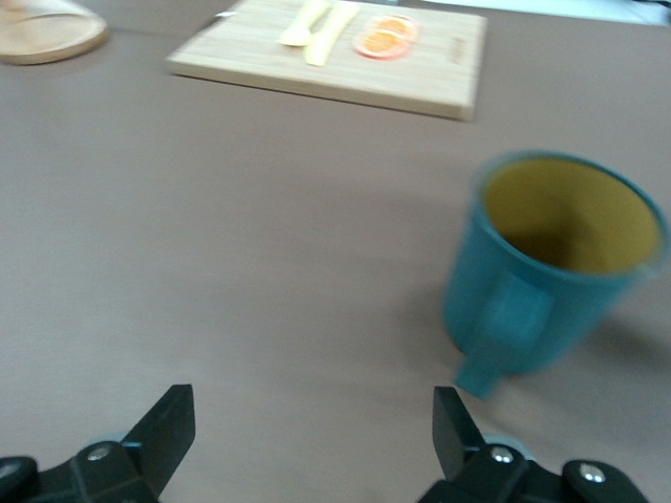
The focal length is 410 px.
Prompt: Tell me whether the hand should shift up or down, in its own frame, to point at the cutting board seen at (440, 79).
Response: up

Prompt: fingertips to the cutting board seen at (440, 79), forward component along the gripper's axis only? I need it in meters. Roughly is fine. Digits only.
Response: 0.28

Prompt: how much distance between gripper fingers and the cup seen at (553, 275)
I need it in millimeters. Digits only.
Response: 112

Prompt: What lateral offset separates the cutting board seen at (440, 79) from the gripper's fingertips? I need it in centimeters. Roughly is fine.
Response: 12 right

